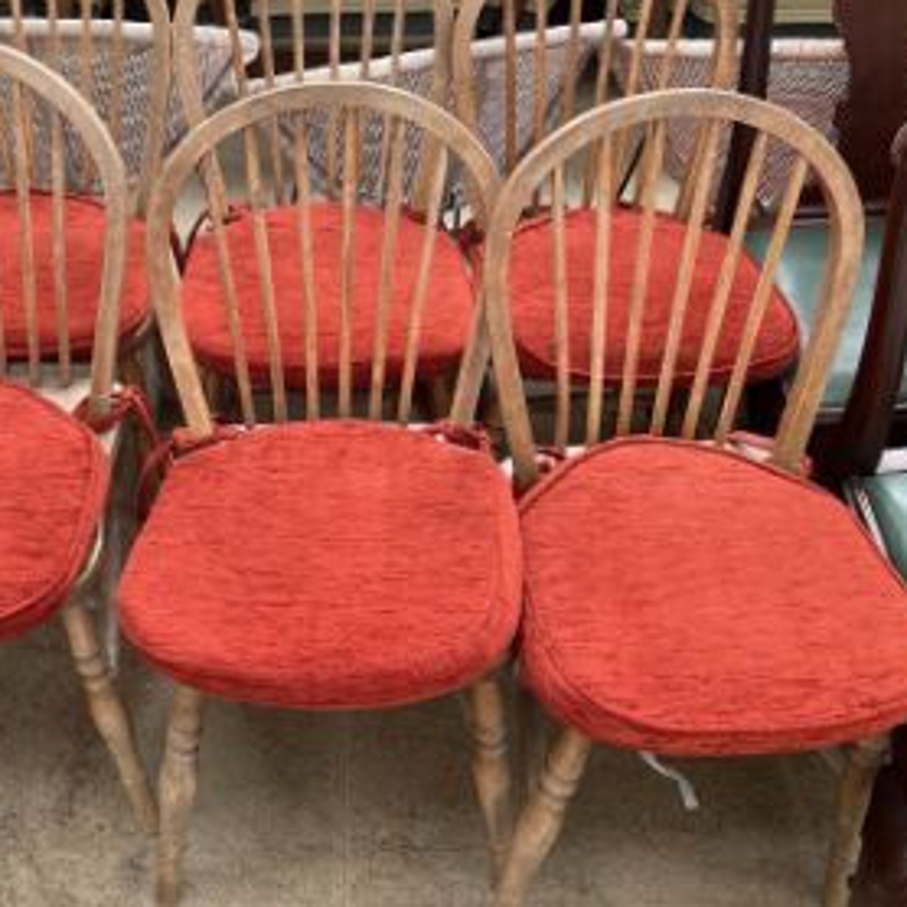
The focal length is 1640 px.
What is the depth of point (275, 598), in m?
1.618
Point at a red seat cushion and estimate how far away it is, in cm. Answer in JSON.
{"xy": [712, 608], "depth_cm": 159.6}
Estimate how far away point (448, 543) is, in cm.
166.5
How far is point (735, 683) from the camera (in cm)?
154.1
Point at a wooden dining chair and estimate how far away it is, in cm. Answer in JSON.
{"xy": [686, 487], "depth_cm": 172.2}
